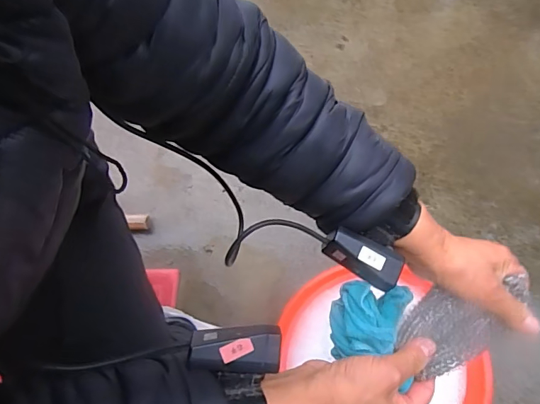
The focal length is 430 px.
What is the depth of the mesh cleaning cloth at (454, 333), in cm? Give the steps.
Opposite edges: (396, 347), (522, 273)
Real size ≈ 13.4 cm
Size in the image = √((522 − 396)² + (347 − 273)²) = 146 px
Depth = focal length × real size ÷ size in the image = 430 × 13.4 ÷ 146 = 39.5 cm
